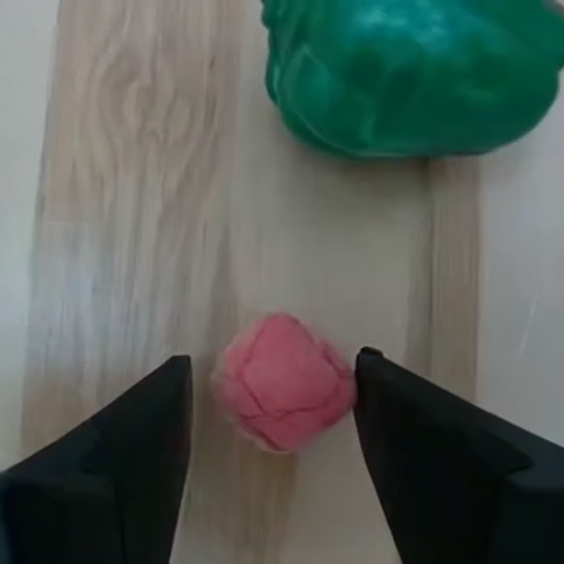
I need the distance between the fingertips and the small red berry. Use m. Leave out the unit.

0.013

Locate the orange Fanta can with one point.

Orange Fanta can not visible

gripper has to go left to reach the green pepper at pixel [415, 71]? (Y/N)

N

